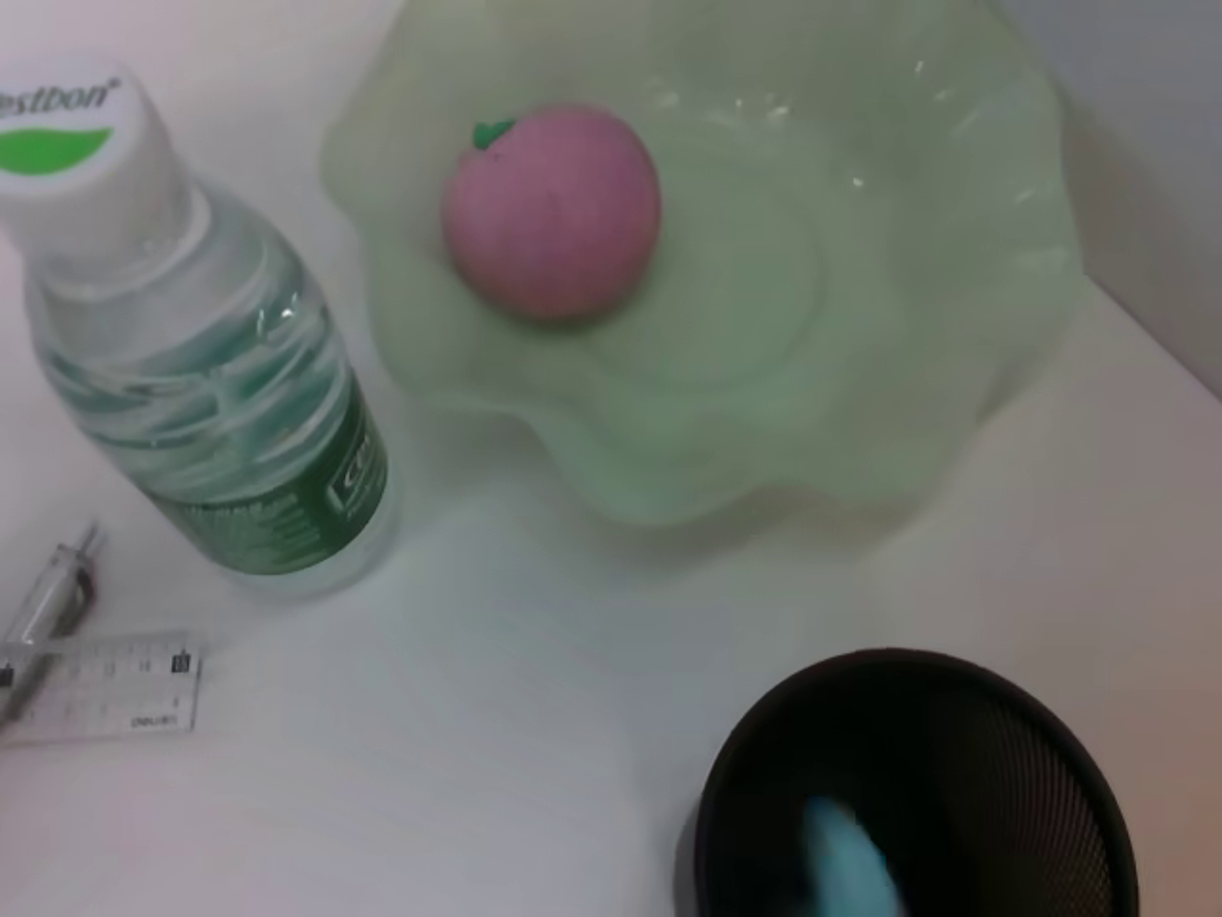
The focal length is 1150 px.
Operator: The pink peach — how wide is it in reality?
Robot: About 0.065 m
